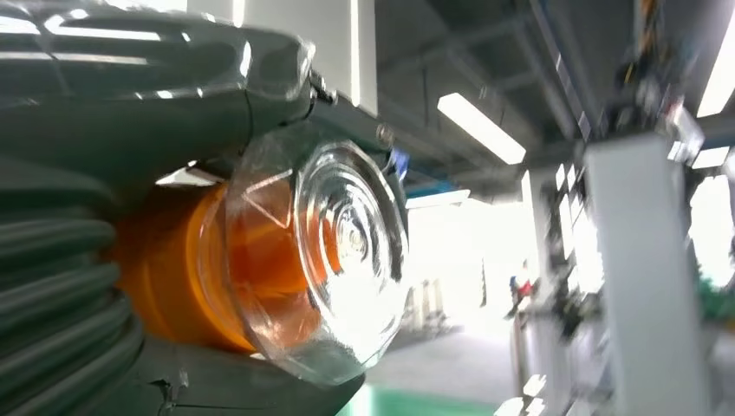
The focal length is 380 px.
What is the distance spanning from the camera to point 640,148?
1.095 meters

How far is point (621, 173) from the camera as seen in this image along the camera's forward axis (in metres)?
1.121

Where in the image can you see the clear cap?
[334,250]
